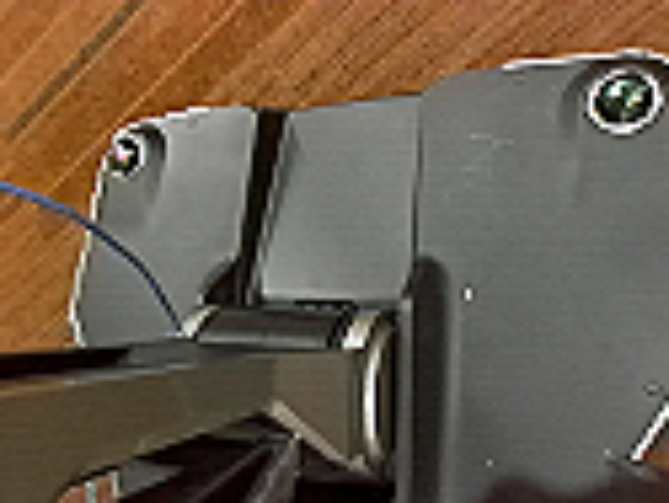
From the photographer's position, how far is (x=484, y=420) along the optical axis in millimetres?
376

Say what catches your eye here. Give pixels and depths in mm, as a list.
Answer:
- floor (34, 109): 1074 mm

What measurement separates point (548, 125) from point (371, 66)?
0.427m

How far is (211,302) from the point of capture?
0.506m

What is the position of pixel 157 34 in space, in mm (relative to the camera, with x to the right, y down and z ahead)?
(-326, -405, 929)

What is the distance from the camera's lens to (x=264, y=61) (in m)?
0.849

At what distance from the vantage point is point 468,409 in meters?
0.382

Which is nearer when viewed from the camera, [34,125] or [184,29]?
[184,29]

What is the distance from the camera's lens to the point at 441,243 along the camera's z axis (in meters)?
0.423

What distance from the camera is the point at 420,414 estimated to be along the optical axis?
1.280 feet

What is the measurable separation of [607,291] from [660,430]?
4.22 inches

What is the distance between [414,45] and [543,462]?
24.24 inches

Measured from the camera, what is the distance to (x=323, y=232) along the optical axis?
0.512 metres

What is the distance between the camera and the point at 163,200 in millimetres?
576

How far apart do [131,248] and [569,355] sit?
480 mm

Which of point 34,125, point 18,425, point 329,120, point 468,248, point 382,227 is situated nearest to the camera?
point 18,425

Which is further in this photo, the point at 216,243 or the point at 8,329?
the point at 8,329

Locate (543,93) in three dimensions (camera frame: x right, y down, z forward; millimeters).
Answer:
(187, -142, 419)
